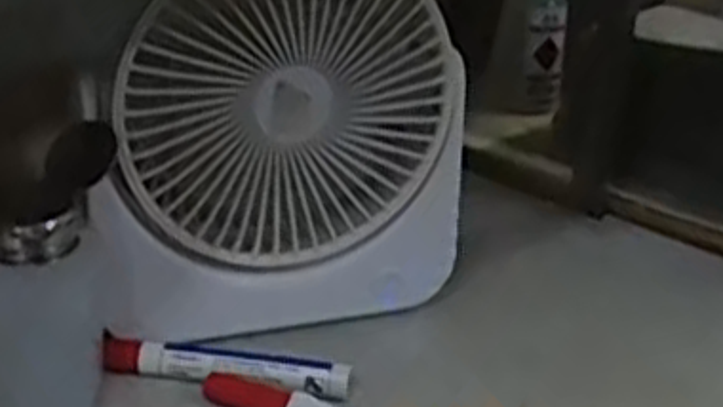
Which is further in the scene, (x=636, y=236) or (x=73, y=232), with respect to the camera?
(x=636, y=236)

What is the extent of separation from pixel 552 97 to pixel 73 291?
50.7 centimetres

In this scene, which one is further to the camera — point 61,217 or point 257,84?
point 257,84

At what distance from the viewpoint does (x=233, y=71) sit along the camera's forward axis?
0.539 m

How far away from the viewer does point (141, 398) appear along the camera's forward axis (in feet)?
1.786

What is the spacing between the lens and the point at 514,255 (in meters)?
0.693

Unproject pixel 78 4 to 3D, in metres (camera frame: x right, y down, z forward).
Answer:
(-0.147, -0.104, 0.619)

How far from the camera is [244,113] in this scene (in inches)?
21.68

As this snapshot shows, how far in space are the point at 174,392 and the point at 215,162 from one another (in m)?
0.110

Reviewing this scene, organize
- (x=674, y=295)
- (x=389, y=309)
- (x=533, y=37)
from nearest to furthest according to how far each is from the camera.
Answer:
(x=389, y=309), (x=674, y=295), (x=533, y=37)

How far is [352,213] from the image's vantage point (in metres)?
0.592

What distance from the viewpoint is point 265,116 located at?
55.2 centimetres

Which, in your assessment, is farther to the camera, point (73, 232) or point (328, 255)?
point (328, 255)

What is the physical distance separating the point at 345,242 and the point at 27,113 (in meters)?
0.197

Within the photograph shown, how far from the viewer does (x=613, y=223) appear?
0.746 meters

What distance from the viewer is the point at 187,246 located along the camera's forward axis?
0.565 metres

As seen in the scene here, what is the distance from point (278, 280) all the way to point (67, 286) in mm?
118

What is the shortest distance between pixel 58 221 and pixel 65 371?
68 millimetres

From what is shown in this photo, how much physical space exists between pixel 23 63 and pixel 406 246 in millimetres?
229

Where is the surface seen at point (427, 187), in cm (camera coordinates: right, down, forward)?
(3.4, -0.8, 60.2)

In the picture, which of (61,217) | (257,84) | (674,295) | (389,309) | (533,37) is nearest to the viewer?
(61,217)

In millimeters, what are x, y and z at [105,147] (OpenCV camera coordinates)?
(-109, -24, 506)

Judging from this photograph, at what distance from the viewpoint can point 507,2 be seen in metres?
0.926
